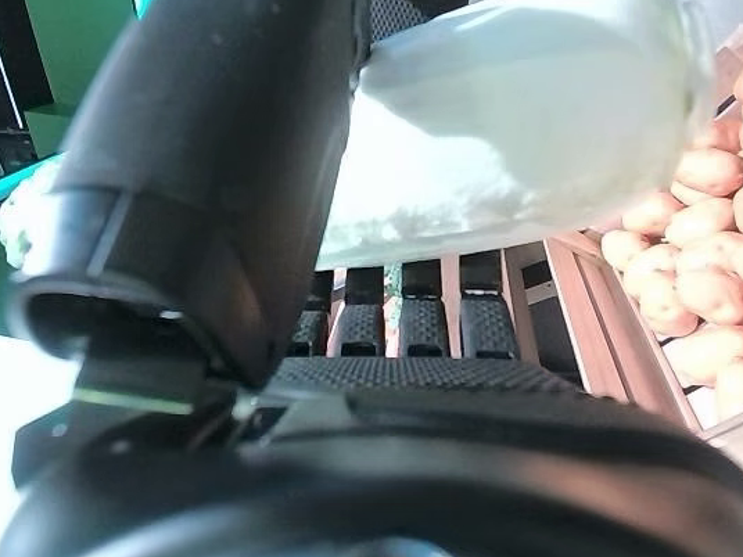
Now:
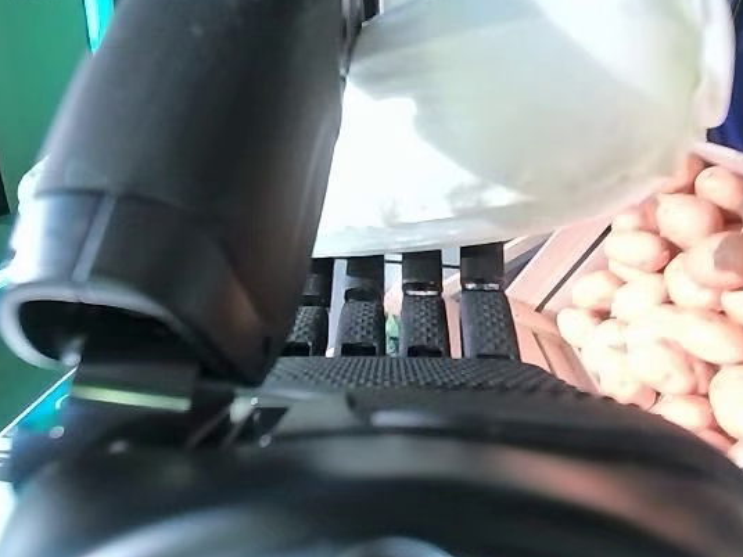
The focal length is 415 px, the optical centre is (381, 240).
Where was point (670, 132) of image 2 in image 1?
moved
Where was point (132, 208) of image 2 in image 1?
on the gripper
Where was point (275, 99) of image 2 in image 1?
on the gripper
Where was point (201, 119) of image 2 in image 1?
on the gripper
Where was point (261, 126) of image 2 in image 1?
on the gripper
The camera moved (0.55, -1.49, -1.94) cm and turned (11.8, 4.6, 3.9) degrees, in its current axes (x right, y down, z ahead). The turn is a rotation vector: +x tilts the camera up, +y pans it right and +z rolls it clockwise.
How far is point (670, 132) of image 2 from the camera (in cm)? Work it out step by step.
Match in image 1: it moved, so can't triangulate
Depth by eye ~ 10.1 cm
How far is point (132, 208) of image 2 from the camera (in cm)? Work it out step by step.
Match in image 1: it moves with the camera, so can't triangulate
Depth by eye ~ 5.1 cm
